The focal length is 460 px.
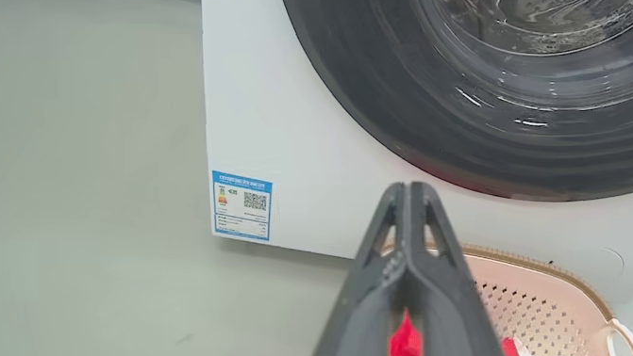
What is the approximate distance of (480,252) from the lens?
1.659 feet

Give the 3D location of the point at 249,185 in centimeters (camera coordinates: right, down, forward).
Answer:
(-7.6, 0.9, 56.3)

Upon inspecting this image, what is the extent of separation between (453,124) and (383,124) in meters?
0.067

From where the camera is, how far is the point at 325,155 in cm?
51.0

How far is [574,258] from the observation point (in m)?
0.556

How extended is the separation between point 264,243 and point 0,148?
0.411m

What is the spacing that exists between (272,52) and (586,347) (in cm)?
46.2

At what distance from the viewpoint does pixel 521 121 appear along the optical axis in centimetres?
41.9

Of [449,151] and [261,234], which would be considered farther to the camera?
[261,234]

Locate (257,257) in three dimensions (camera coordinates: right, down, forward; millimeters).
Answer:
(-79, 110, 658)

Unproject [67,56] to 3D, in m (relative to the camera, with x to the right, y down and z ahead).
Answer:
(-0.457, -0.226, 0.942)

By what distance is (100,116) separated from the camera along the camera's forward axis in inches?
32.61

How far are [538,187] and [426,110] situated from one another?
144mm

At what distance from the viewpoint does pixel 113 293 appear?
594 mm

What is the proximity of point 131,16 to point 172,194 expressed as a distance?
0.558m

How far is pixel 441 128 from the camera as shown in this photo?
429 millimetres

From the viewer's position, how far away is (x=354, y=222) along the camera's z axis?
1.879 feet

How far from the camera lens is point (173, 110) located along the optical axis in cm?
86.8

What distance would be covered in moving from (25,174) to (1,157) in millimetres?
51

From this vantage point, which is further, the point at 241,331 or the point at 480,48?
the point at 241,331
